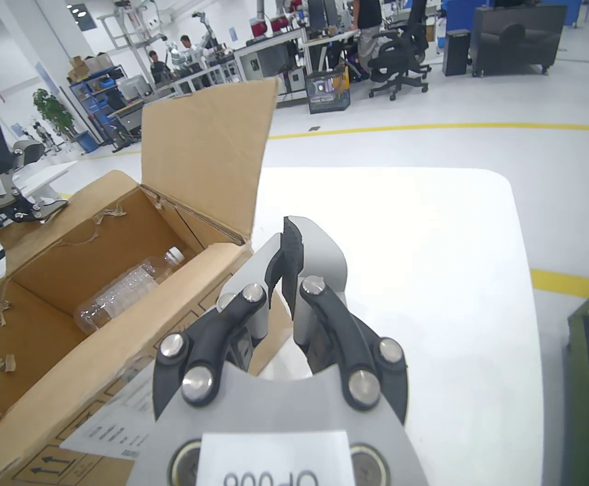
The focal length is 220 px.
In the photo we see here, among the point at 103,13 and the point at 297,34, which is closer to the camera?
the point at 297,34

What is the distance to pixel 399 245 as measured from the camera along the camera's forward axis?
325 mm

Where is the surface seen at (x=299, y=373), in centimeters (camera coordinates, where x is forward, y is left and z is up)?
(24.6, -1.4, -15.2)

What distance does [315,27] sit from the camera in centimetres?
246.3

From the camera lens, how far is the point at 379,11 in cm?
226.7

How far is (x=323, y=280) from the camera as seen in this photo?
0.314 ft

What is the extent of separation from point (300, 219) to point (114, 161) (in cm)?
476.8

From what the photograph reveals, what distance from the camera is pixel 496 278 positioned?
24.9 cm

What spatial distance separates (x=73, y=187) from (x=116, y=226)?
4.258m

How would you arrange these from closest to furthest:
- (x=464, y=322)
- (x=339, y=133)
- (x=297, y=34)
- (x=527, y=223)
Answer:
(x=464, y=322) < (x=527, y=223) < (x=339, y=133) < (x=297, y=34)

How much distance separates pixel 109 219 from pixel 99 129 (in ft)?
16.928

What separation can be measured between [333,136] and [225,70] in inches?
137.04

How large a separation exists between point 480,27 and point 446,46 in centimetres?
41.6

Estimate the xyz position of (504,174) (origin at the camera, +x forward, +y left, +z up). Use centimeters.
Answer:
(117.5, -124.4, 35.9)

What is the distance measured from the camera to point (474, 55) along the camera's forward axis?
2168 mm

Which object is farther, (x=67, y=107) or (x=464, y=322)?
(x=67, y=107)

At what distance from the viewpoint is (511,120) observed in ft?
4.940

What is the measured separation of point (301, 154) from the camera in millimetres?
2061

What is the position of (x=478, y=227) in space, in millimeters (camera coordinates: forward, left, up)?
(305, -277, 15)

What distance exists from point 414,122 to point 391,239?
2.084 metres

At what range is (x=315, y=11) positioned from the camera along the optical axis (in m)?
2.318

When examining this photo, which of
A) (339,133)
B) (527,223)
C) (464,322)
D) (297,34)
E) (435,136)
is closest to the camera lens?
(464,322)

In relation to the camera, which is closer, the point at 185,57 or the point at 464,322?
the point at 464,322
